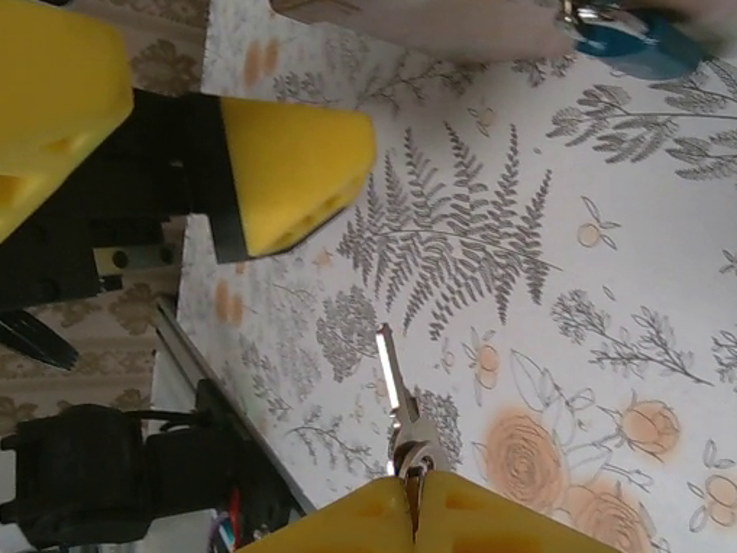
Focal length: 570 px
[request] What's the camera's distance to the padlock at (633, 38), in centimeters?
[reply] The depth is 13.5 centimeters.
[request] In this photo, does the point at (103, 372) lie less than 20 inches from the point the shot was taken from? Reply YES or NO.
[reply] NO
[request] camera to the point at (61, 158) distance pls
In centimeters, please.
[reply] About 9.5 centimeters from the camera.
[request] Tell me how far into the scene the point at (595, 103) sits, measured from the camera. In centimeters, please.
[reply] Maybe 18.9 centimeters.
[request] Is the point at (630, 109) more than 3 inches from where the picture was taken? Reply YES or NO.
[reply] YES
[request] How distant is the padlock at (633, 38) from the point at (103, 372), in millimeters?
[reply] 712 millimeters or so.
